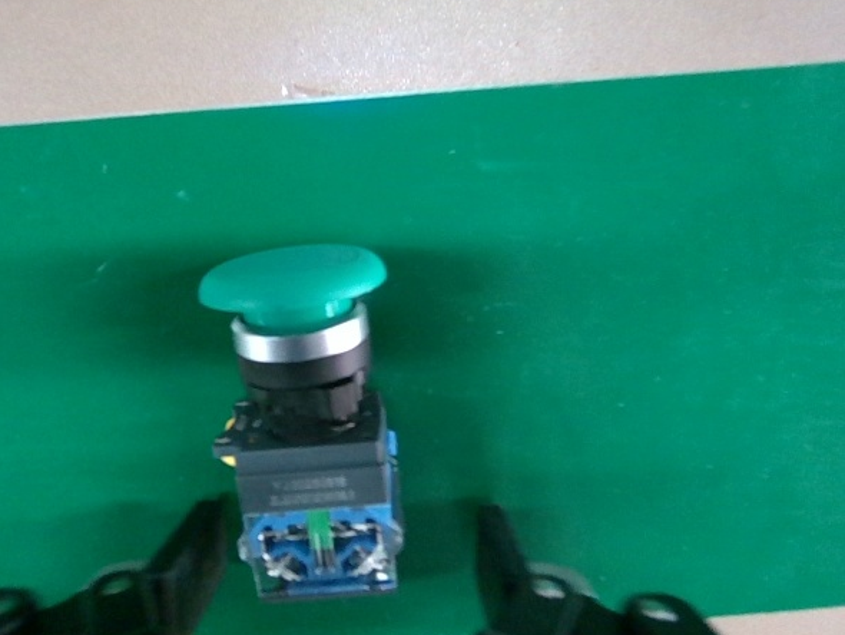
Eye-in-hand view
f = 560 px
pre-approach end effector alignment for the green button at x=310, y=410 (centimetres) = 0.6 to the left, 4.8 up
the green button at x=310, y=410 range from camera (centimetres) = 11.2
